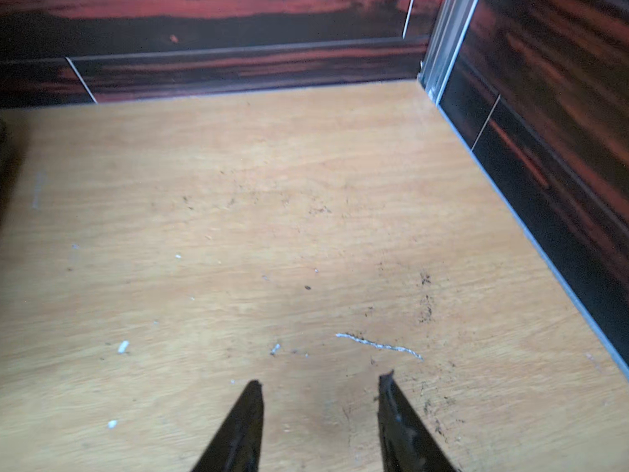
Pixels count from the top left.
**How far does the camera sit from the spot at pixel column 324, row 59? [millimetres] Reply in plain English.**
Close to 415 mm.

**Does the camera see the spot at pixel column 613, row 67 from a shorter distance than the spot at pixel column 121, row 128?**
Yep

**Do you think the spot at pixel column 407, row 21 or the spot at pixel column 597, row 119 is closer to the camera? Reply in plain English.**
The spot at pixel column 597, row 119 is in front.

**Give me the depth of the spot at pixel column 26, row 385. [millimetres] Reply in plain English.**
Approximately 184 mm.

